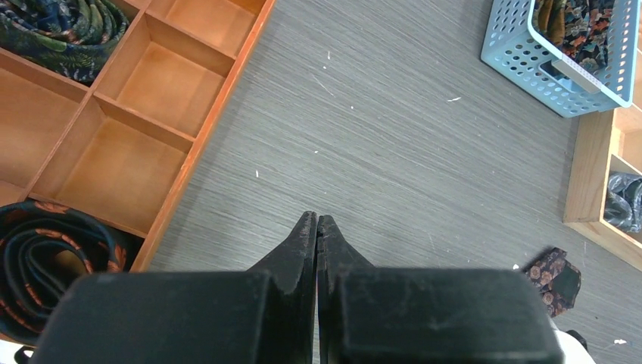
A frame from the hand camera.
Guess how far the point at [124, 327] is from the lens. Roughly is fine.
0.03 meters
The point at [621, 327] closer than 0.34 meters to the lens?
No
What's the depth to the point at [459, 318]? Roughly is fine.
0.03 meters
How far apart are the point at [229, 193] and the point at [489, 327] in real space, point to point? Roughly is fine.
0.31 meters
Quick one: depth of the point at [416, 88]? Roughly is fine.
0.42 meters
